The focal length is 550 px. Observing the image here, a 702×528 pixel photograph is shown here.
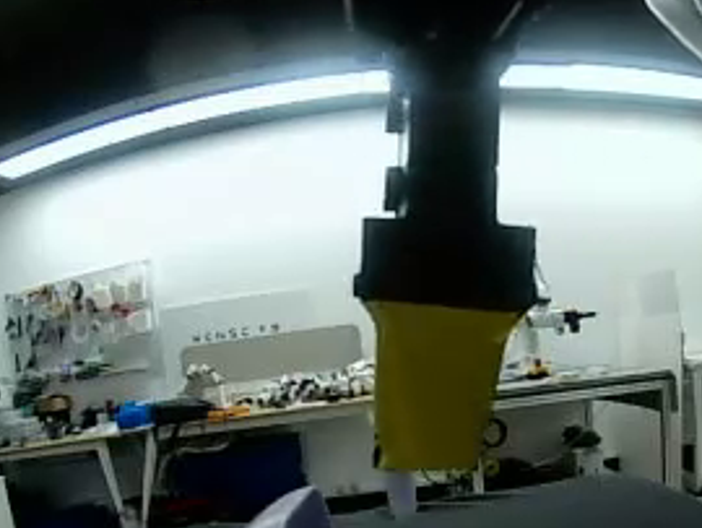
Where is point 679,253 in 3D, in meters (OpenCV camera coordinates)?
(2.040, -0.180, 3.036)

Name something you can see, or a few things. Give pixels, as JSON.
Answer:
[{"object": "small pale earbud", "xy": [399, 487]}]

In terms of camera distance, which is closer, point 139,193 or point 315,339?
point 315,339

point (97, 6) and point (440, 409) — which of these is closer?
point (440, 409)

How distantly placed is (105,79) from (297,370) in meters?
2.187

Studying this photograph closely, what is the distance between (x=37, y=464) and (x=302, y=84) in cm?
272.8

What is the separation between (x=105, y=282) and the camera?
3.218m

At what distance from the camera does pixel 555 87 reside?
3028 millimetres

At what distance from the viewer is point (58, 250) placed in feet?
10.912

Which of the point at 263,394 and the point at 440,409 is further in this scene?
the point at 263,394

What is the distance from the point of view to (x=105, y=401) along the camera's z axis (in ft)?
10.082

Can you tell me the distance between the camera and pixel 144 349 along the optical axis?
3.125m

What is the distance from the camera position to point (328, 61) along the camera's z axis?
3.047 metres

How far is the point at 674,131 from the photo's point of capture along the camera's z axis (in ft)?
10.633

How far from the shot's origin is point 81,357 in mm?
3139

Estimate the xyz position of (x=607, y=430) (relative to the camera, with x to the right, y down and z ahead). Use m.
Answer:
(1.532, 0.932, 2.907)

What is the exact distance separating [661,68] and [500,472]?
8.270ft

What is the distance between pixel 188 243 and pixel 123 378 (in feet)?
2.965
